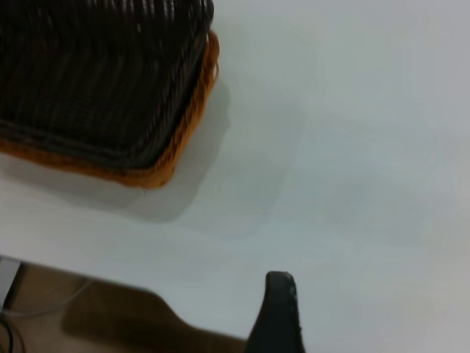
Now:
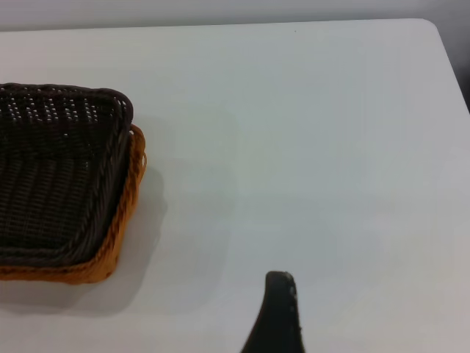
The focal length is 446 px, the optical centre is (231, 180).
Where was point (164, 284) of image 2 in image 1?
[216, 203]
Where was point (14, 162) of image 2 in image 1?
[83, 50]
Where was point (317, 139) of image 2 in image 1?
[408, 77]
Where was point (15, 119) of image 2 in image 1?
[89, 2]
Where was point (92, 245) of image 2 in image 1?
[154, 154]
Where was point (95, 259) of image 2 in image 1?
[155, 167]
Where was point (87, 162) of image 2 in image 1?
[156, 62]
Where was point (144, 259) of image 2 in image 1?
[200, 174]
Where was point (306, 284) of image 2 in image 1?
[363, 232]
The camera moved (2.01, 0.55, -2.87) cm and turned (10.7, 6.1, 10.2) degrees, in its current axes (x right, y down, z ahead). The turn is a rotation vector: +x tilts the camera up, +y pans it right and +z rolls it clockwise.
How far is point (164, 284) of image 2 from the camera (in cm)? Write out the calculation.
Same point in image 1: (216, 203)
Lens distortion: small
Without the rotation = (216, 203) rotated by (-10.7, -6.1, -10.2) degrees = (179, 295)
Shift in x = 179 - 164 = 15 px
Pixels from centre = 179 - 231 = -52 px
Depth = (focal length × move right - pixels from centre × move ahead) / shift = (446 × 2.01 - (-52) × (-2.87)) / 15 = (896.46 - 149.24) / 15 = 747.22 / 15 = 49.8 cm
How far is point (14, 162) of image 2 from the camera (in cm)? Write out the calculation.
Same point in image 1: (83, 50)
Lens distortion: small
Without the rotation = (83, 50) rotated by (-10.7, -6.1, -10.2) degrees = (20, 165)
Shift in x = 20 - 14 = 6 px, too small to triangulate
Depth by eye ≈ 57.5 cm
